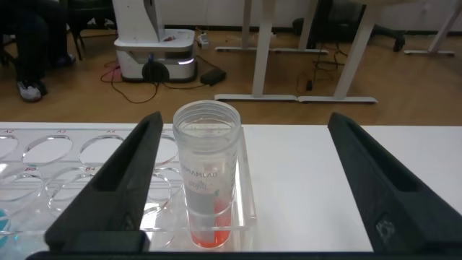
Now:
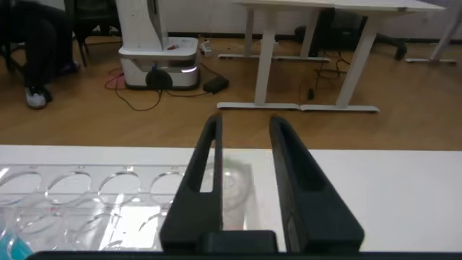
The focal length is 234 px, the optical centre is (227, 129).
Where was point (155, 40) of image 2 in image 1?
[151, 32]
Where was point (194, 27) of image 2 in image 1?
[191, 20]
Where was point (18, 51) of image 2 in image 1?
[11, 45]
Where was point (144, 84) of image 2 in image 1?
[141, 76]
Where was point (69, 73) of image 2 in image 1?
[64, 66]
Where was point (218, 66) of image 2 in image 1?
[215, 58]
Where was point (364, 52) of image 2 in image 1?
[362, 42]
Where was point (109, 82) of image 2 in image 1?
[105, 75]
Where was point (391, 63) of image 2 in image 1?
[389, 54]
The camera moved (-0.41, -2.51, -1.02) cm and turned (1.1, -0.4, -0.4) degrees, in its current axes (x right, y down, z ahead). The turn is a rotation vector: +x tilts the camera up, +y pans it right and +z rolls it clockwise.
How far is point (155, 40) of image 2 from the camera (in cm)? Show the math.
Match in image 1: (151, 32)
Lens distortion: small
Corrected for the turn = (151, 32) rotated by (-1.1, 0.4, 0.4) degrees = (154, 37)
Shift in y = 37 − 40 = -3 px, too small to triangulate
Depth ≈ 168.4 cm
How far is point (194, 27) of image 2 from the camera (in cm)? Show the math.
Match in image 1: (191, 20)
Lens distortion: small
Corrected for the turn = (191, 20) rotated by (-1.1, 0.4, 0.4) degrees = (194, 25)
Shift in y = 25 − 27 = -2 px, too small to triangulate
Depth ≈ 298.1 cm
